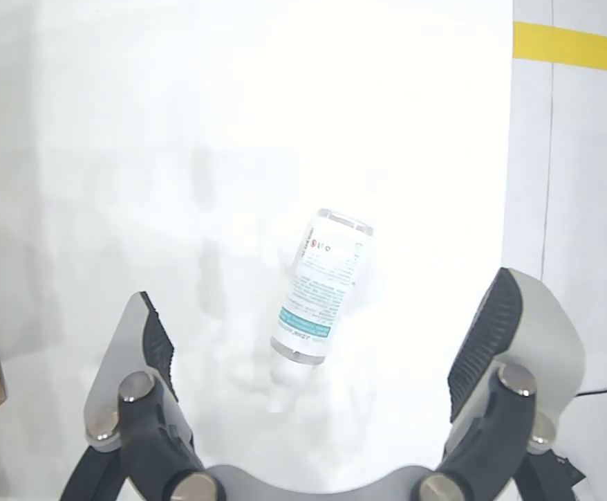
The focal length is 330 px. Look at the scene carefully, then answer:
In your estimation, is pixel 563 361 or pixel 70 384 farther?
pixel 70 384

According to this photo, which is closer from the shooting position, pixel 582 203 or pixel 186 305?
pixel 186 305

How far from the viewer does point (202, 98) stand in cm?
23.8

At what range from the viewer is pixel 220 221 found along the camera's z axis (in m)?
0.24

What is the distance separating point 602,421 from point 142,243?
1225 millimetres

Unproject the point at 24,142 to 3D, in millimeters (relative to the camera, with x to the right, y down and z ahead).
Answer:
(-194, -74, 241)

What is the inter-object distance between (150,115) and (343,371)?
22.8cm

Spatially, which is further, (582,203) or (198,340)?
(582,203)

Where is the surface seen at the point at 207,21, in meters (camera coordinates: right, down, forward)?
(-0.067, -0.157, 0.234)

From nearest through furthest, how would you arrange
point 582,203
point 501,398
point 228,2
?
1. point 501,398
2. point 228,2
3. point 582,203

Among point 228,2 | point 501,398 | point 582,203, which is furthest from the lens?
point 582,203

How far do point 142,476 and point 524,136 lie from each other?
39.95 inches

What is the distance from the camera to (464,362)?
87mm

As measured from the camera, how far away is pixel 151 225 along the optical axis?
24.4 cm

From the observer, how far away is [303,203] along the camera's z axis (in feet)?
0.79

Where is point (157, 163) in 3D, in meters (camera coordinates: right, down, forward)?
(-0.101, -0.058, 0.241)

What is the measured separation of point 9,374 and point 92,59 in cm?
23.4

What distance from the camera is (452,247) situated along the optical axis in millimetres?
241

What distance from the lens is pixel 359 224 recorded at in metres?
0.20

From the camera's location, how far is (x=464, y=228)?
24.0 centimetres

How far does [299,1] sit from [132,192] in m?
0.18

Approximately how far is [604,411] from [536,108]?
864 mm

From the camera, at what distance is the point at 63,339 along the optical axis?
0.25m
